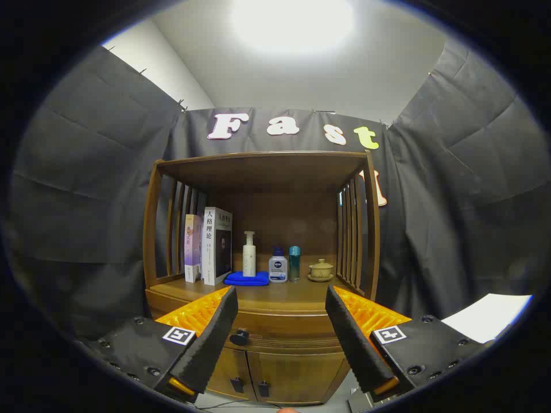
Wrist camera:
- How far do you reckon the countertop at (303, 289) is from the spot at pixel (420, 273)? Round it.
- The vector from the countertop at (303, 289) to the spot at pixel (420, 273) has a length of 77 cm.
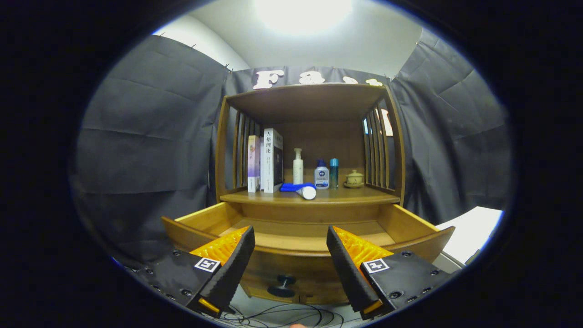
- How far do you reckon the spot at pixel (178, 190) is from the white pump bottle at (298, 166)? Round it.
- The vector from the spot at pixel (178, 190) to the white pump bottle at (298, 166) has a length of 79 cm.
